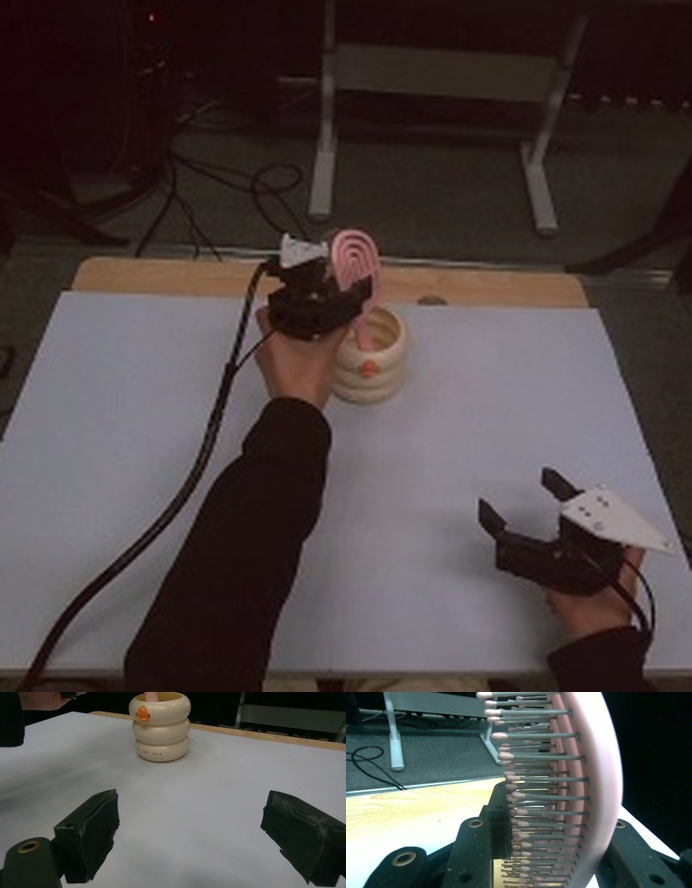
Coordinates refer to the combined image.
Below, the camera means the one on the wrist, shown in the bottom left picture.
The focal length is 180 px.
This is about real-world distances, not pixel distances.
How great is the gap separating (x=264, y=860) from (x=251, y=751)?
0.228m

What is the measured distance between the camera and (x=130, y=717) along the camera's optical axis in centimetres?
56.5

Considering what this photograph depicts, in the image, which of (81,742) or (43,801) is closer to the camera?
(43,801)

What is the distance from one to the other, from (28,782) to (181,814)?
25.5 centimetres

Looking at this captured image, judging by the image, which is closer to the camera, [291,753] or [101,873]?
[101,873]

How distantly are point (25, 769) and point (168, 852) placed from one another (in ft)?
1.021

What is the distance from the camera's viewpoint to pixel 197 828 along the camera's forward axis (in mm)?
200

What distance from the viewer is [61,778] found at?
288 mm

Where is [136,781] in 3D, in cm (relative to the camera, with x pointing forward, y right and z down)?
(27.5, -5.6, -1.3)

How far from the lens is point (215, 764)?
0.306 meters

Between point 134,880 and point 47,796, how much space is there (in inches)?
7.43

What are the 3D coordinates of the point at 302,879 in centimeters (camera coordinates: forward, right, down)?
(15.3, 11.3, 7.8)

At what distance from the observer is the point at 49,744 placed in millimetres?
398

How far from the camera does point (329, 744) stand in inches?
15.35

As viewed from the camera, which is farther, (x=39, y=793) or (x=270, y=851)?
(x=39, y=793)

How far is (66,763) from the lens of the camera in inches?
12.85

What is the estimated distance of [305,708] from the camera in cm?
138.4

